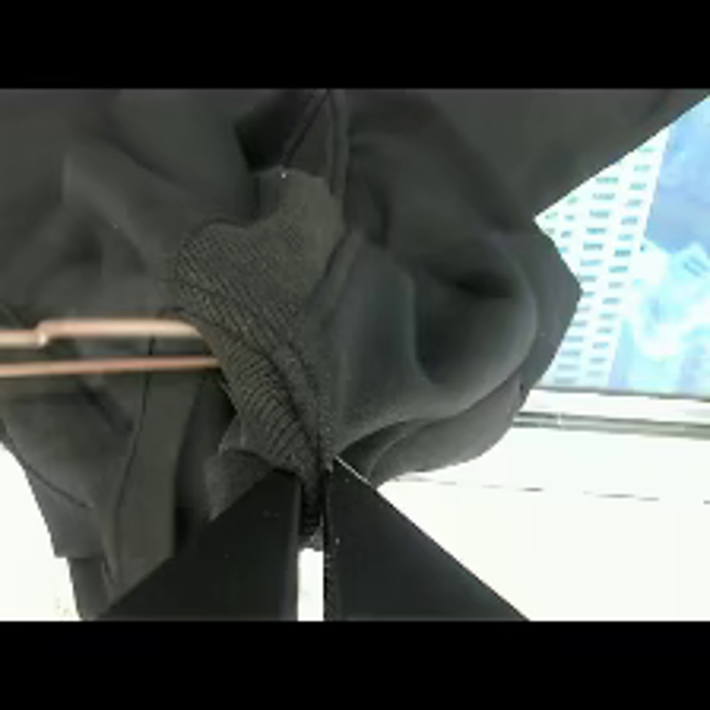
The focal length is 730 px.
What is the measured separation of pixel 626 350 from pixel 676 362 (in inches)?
1.10

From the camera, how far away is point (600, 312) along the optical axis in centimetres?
40.8

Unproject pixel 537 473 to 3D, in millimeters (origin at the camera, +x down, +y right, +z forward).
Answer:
(49, 140, 444)

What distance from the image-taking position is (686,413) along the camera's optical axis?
0.42 m

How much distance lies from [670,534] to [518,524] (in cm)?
8.8

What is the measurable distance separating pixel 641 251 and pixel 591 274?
0.090 ft

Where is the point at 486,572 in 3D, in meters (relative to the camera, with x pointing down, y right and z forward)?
(0.115, 0.114, 0.466)

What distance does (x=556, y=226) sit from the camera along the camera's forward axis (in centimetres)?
39.9

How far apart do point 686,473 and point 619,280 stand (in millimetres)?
124

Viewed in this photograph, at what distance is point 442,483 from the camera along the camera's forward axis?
1.491ft

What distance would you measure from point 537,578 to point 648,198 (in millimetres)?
236

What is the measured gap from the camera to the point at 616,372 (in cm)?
41.9

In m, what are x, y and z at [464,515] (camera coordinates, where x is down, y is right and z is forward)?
(0.077, 0.099, 0.459)

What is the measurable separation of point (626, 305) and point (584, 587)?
0.588 ft

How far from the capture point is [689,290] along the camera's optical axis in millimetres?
396

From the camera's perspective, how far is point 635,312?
0.41m

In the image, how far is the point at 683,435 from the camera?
16.62 inches

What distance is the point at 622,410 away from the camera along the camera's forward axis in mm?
425
